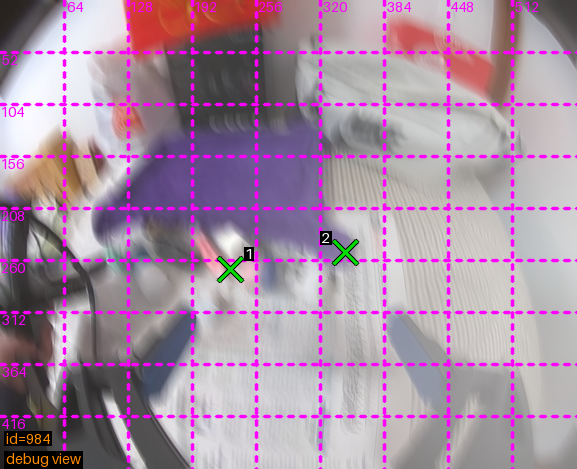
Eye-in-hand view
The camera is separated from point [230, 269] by twenty-five centimetres.
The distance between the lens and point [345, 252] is twenty-three centimetres.
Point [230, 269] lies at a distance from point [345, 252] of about thirteen centimetres.
